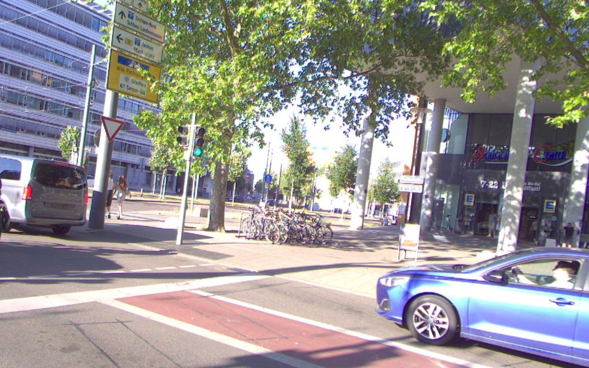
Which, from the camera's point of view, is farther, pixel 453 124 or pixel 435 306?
pixel 453 124

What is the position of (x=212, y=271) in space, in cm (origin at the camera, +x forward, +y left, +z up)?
(989, 174, -177)

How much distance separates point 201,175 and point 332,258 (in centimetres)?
502

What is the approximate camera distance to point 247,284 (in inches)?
349

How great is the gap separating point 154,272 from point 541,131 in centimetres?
4490

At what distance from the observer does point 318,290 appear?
9286 mm

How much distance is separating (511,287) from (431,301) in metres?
0.96

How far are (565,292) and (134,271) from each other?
22.3ft

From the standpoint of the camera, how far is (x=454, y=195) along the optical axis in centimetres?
4110

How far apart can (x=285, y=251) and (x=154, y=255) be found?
4.27m

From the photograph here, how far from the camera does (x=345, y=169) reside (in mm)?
45556

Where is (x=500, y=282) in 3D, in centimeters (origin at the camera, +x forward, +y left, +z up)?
(606, -251, -117)

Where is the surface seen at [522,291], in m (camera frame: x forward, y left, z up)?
(5.98, -2.74, -1.26)

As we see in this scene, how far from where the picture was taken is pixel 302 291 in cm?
892

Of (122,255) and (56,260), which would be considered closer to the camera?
(56,260)

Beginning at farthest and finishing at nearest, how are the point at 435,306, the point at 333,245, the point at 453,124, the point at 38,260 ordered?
the point at 453,124 > the point at 333,245 > the point at 38,260 > the point at 435,306

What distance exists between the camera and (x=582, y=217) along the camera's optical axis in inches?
1134

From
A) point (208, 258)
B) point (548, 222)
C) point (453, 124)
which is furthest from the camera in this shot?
point (453, 124)

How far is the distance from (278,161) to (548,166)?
85.3ft

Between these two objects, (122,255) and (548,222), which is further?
(548,222)

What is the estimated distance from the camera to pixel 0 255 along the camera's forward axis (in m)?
8.13

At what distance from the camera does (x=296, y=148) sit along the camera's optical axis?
125ft

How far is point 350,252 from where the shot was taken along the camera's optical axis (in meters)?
17.5
